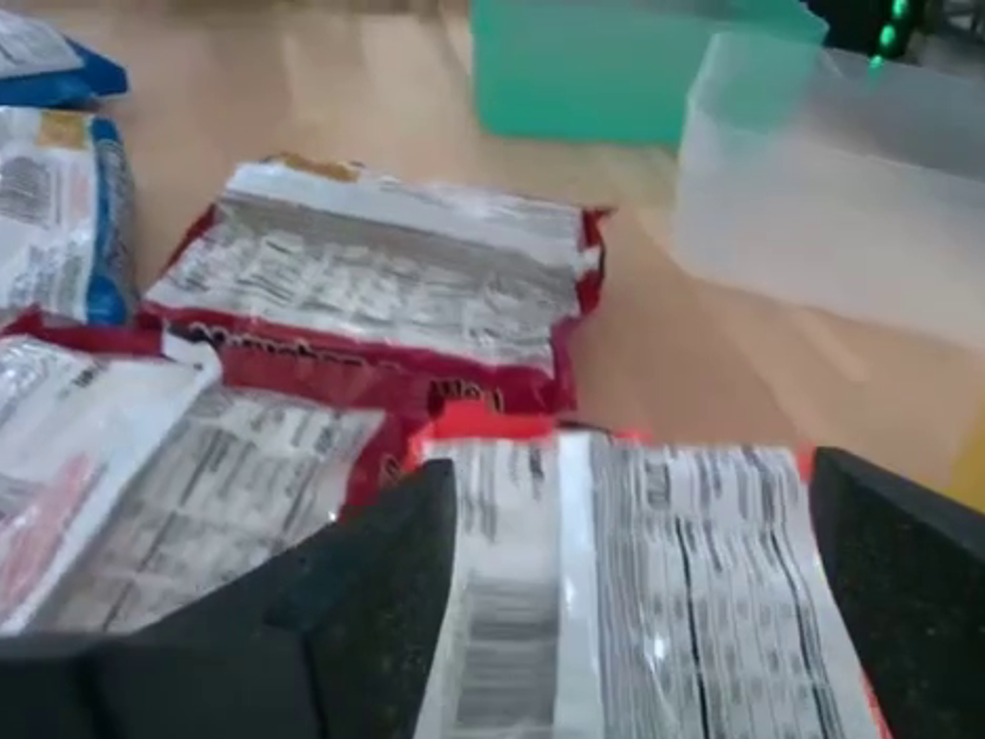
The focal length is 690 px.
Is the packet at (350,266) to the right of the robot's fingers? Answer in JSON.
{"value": false}

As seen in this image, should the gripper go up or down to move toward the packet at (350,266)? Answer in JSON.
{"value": "up"}

